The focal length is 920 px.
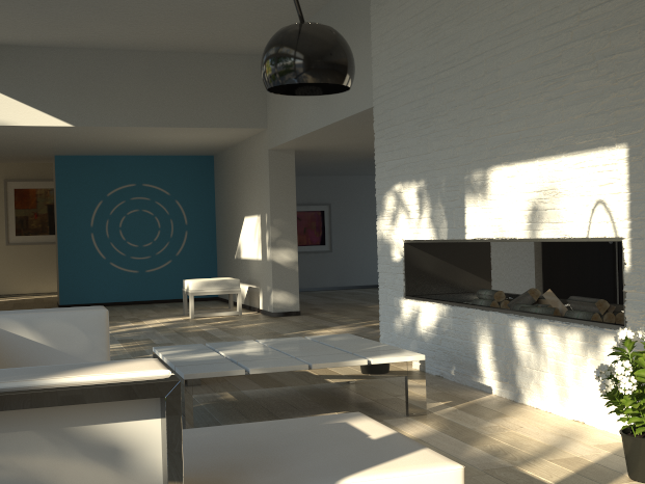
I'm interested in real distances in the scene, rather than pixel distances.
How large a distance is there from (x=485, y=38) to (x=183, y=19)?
4.51 metres

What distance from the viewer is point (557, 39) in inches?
174

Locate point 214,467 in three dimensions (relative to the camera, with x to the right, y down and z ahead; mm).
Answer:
(-263, 552, 2265)

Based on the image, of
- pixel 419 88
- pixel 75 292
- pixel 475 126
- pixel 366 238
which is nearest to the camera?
pixel 475 126

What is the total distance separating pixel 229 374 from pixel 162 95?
659 centimetres

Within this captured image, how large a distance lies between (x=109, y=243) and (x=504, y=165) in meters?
9.55

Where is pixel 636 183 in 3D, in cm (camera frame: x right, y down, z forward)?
(134, -25, 386)

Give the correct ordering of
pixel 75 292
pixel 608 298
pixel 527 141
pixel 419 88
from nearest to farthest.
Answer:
1. pixel 527 141
2. pixel 419 88
3. pixel 608 298
4. pixel 75 292

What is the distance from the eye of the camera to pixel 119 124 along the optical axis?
10276mm

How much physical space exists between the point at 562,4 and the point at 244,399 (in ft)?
9.11

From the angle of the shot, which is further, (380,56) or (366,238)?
(366,238)

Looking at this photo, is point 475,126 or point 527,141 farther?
point 475,126

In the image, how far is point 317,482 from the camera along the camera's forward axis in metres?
2.10

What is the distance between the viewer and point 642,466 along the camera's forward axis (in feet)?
10.7

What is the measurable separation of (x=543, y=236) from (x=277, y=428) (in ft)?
7.71

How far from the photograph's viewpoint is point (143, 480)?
1.97 metres

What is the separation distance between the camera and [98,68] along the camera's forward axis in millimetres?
10212

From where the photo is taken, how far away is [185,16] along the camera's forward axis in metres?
8.81

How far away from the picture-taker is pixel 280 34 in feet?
8.81

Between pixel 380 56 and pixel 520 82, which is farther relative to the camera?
pixel 380 56

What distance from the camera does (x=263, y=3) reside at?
839 centimetres

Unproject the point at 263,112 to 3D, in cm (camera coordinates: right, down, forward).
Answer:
(-68, -150, 1075)

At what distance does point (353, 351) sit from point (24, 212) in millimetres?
13266
